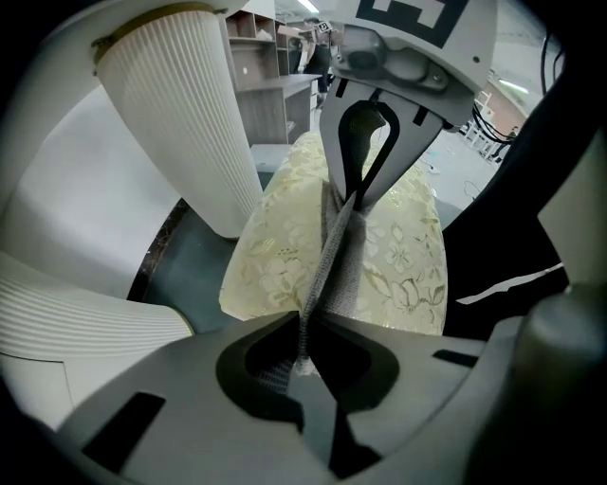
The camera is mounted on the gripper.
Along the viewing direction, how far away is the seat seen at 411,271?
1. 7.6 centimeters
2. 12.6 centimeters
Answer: 2
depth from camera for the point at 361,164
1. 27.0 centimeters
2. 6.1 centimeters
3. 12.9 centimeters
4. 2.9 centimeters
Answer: 3
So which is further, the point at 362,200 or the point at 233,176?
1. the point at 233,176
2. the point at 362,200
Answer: 1
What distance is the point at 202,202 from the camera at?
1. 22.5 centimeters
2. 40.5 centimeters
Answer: 2
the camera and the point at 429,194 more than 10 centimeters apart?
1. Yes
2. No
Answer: 1
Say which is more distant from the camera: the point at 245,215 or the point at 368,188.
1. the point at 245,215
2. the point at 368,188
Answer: 1
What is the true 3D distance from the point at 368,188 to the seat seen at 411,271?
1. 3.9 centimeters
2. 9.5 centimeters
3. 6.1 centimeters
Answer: 2
